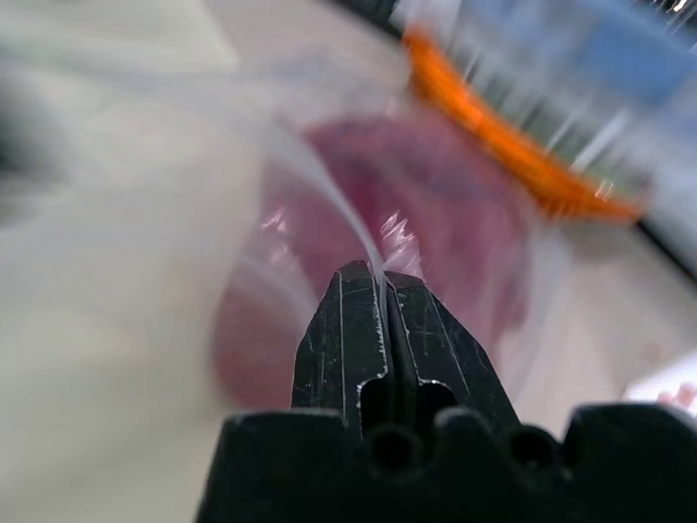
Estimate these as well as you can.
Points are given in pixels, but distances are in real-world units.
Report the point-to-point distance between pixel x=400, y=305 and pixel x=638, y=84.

360 millimetres

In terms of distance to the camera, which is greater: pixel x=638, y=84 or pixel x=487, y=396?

pixel x=638, y=84

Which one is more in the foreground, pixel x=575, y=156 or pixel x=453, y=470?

pixel x=453, y=470

